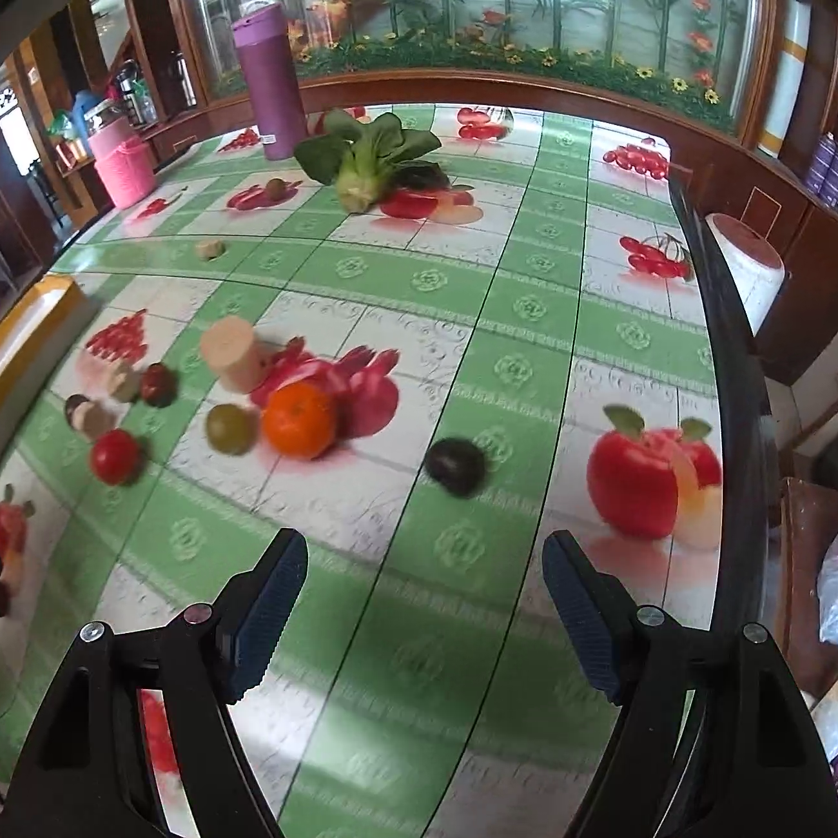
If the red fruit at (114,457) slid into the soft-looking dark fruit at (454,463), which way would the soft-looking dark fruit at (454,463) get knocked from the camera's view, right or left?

right

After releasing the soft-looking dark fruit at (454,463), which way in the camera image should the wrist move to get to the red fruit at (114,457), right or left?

left

